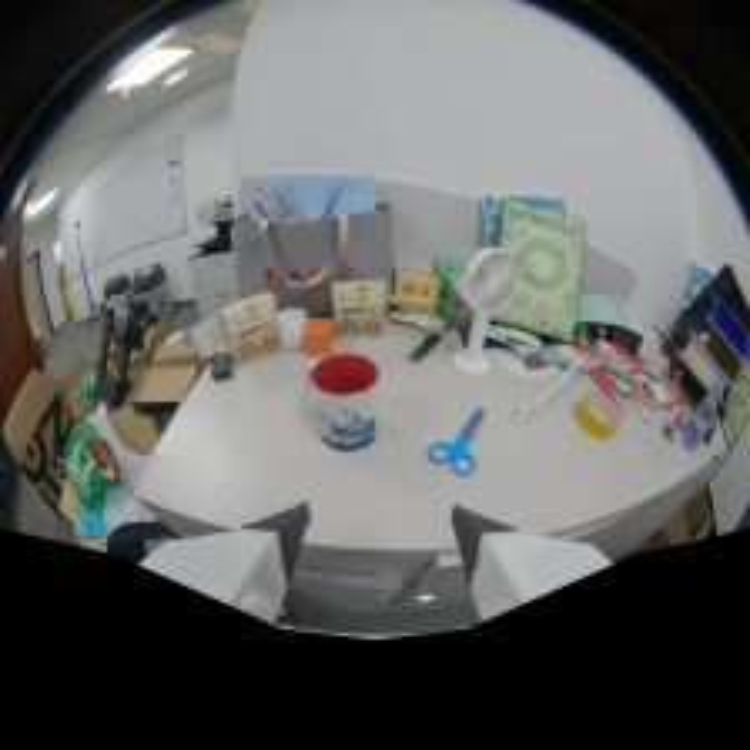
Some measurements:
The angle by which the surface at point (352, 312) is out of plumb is 2°.
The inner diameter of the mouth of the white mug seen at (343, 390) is 77 millimetres.
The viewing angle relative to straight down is 53°.
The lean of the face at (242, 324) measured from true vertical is 0°.
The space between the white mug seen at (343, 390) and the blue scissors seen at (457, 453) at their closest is 70 millimetres.
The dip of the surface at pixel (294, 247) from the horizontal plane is 81°.
